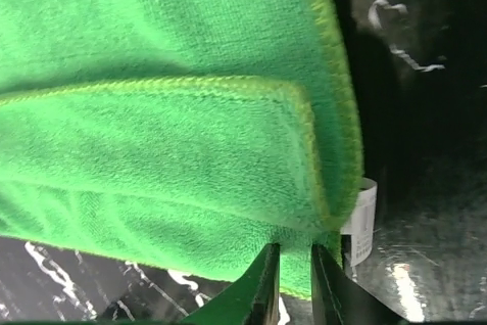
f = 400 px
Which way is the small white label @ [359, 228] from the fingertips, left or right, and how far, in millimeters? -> 22 millimeters to the right
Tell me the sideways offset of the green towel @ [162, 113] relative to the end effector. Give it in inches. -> 1.6 inches to the left
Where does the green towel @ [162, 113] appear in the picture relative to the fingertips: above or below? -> above
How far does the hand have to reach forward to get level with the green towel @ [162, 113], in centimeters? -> approximately 2.2 centimeters
